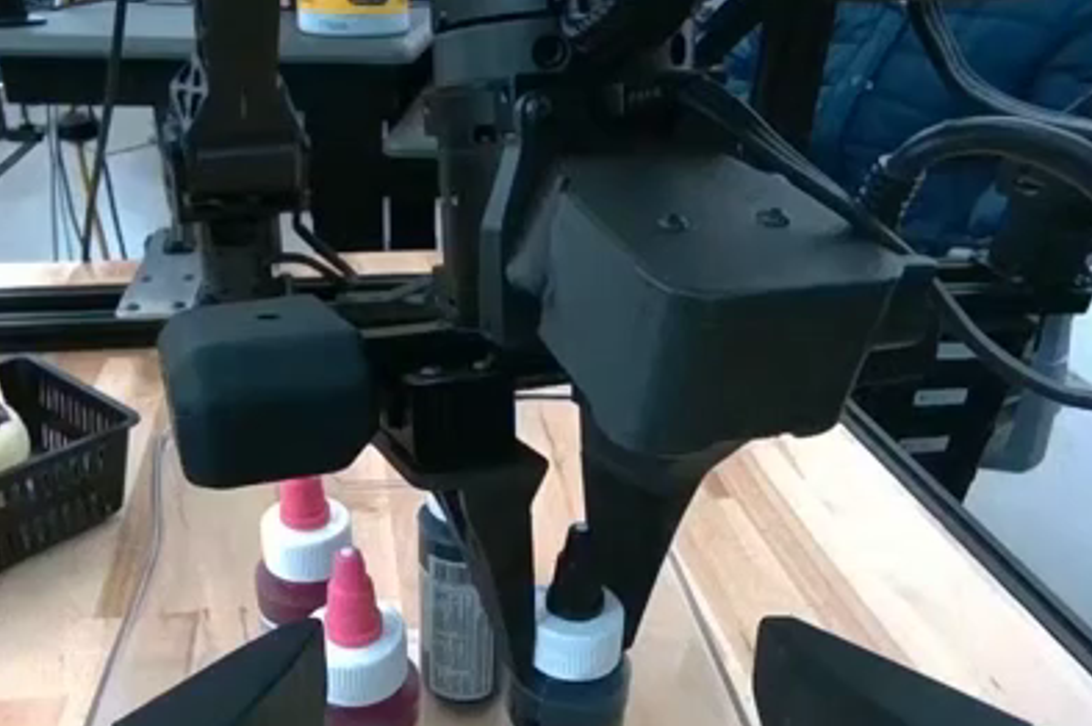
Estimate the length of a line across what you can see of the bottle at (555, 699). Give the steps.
True span: about 3.2 cm
Opposite edges: (510, 693), (625, 709)
Apparent span = sqrt((625 - 510)^2 + (709 - 693)^2) = 116 px
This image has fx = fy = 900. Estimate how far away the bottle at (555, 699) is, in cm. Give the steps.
Distance from the camera = focal length * true span / apparent span = 900 * 3.2 / 116 = 24.8 cm
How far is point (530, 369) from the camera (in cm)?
20.6
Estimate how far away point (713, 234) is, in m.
0.153
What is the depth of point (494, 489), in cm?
21.0
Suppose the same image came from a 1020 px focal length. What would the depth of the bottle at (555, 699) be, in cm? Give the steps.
Distance from the camera = focal length * true span / apparent span = 1020 * 3.2 / 116 = 28.1 cm
